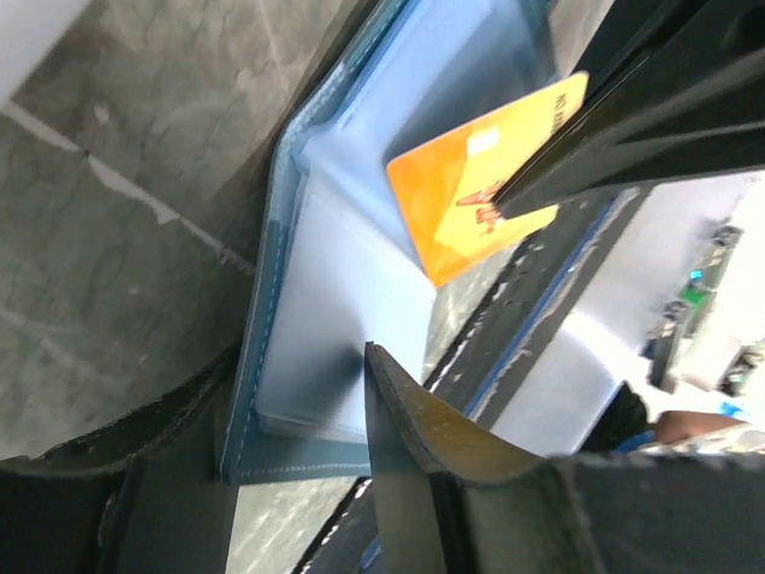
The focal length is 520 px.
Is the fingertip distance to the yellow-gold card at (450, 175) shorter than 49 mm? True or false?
false
